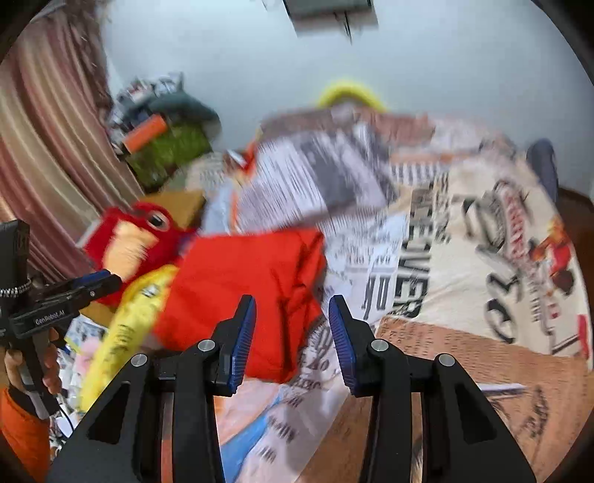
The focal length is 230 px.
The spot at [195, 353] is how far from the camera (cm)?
7.1 cm

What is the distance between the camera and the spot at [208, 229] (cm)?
43.6 cm

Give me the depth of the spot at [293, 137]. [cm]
41.5 cm

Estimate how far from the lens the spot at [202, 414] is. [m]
0.047 m

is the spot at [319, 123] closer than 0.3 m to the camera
no

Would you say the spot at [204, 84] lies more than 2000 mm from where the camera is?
no

